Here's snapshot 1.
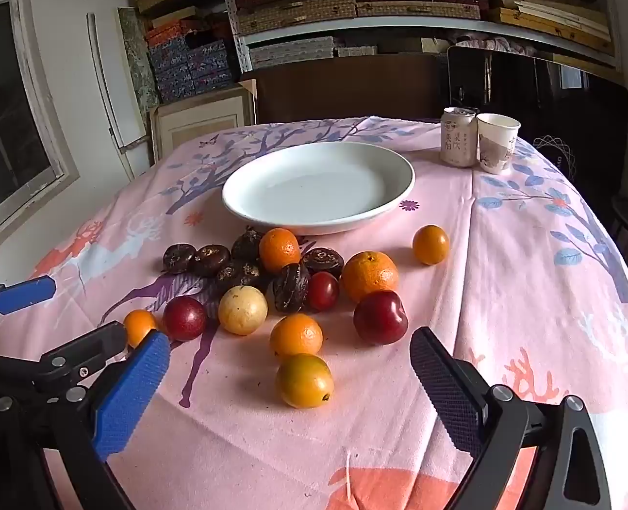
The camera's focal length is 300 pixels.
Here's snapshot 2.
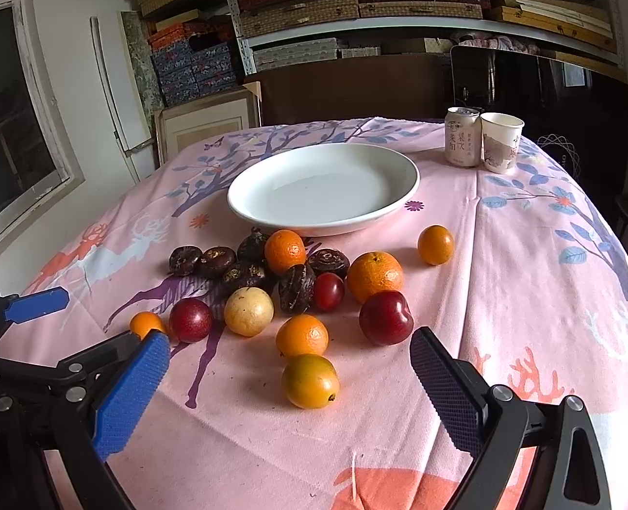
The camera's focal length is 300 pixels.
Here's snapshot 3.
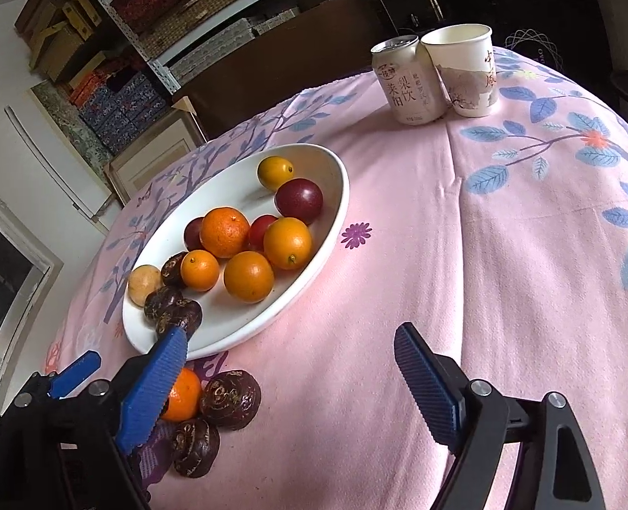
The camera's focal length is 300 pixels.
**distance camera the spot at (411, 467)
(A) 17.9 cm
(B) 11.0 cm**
B

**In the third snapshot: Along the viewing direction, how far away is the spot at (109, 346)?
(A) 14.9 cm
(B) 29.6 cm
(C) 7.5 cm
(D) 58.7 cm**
B

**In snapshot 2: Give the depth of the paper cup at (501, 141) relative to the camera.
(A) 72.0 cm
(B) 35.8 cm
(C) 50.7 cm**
B

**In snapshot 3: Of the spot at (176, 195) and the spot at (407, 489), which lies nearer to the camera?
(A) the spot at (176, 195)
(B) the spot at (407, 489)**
B

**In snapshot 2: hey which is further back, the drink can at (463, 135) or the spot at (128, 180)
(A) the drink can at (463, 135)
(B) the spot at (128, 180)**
B

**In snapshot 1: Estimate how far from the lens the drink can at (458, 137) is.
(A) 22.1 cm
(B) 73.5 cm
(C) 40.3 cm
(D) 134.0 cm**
C

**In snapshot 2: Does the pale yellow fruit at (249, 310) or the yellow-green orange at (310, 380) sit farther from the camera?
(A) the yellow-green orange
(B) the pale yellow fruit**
B

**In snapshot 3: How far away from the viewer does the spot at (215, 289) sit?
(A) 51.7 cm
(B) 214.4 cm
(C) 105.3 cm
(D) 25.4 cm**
D

